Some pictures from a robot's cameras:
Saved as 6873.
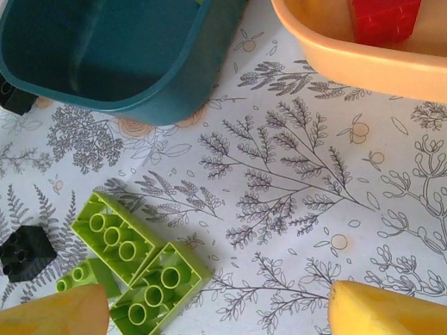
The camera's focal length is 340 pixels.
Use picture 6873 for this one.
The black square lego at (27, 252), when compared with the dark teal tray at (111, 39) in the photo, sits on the left.
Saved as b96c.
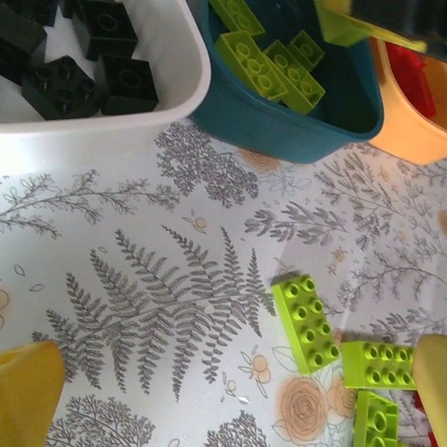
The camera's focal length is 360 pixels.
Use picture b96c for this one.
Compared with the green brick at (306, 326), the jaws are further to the left in the image.
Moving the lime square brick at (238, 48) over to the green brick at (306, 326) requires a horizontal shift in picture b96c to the right.
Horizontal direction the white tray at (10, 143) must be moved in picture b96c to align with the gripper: right.
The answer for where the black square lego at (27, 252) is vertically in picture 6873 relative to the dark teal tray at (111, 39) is down.
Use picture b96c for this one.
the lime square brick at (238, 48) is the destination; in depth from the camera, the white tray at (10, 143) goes farther
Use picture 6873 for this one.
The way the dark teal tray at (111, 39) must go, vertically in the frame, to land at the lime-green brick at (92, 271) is down.
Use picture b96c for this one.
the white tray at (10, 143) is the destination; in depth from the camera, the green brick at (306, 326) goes closer
